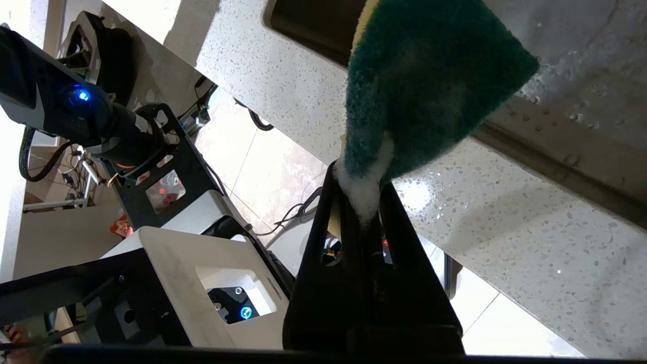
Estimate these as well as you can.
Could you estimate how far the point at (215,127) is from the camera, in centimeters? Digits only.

174.5

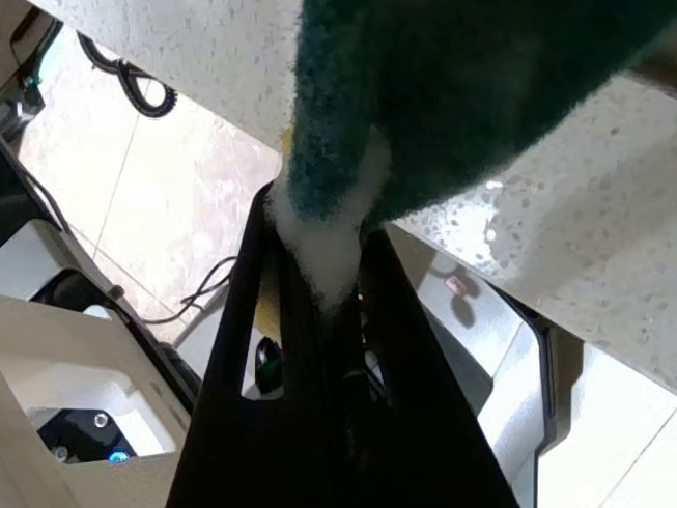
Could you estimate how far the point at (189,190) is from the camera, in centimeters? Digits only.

149.9

